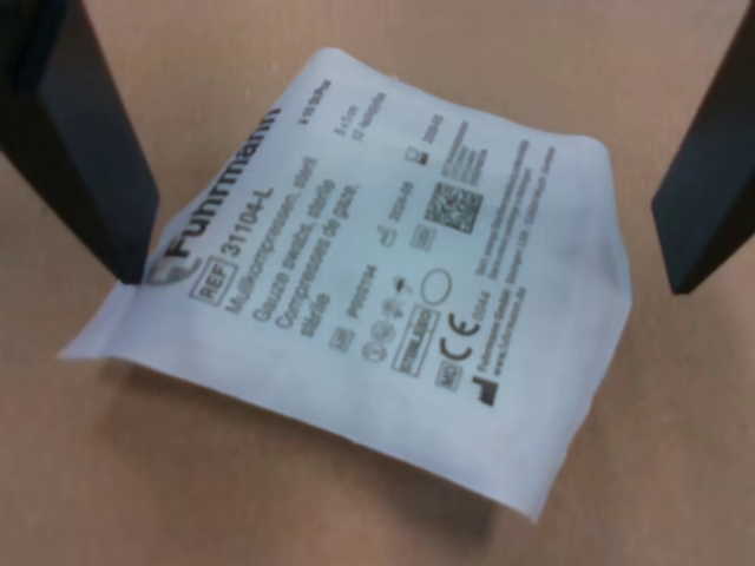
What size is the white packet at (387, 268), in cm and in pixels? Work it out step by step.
True size ≈ 7.3 cm
Endpoints: (194, 201), (613, 348)
Size in the image = √((613 − 194)² + (348 − 201)²) = 444 px
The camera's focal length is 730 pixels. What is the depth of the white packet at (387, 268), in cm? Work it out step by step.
Distance = focal length × true size / size in the image = 730 × 7.3 / 444 = 12.0 cm
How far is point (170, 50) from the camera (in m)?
0.17
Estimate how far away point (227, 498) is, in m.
0.12
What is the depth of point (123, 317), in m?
0.11
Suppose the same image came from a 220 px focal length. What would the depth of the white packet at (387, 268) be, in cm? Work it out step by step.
Distance = focal length × true size / size in the image = 220 × 7.3 / 444 = 3.6 cm
